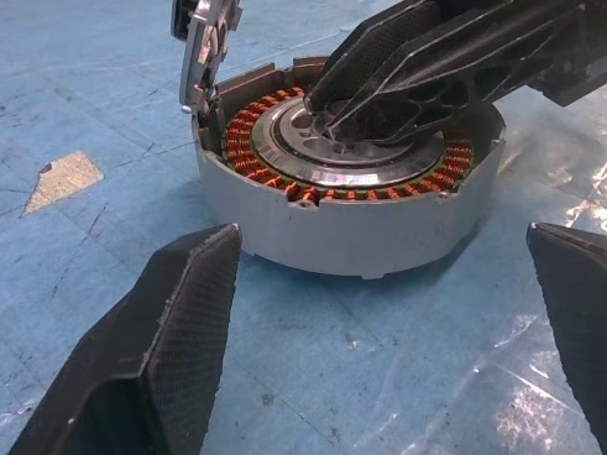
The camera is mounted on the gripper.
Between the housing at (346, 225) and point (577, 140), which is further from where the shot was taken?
Point (577, 140).

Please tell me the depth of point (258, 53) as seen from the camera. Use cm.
27.0 centimeters.

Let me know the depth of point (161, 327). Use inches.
2.6 inches.

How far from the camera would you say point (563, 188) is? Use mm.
182 millimeters.

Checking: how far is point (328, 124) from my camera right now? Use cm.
14.4 centimeters.

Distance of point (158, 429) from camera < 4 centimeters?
Nope.

